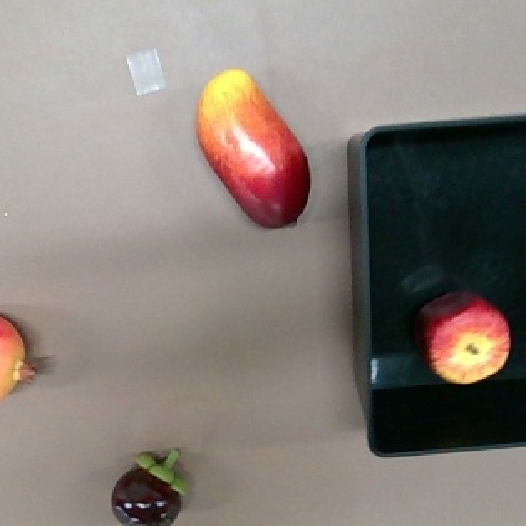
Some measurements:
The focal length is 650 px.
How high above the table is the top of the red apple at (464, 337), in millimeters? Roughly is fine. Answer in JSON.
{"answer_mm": 64}
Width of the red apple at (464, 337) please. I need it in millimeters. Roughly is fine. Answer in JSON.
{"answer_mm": 69}
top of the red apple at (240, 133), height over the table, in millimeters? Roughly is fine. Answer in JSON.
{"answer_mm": 54}
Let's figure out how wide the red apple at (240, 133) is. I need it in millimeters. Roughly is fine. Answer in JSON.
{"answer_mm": 63}
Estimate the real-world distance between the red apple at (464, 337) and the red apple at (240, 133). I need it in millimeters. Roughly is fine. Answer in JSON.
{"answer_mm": 230}
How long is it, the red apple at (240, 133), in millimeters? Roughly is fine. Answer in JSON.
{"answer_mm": 114}
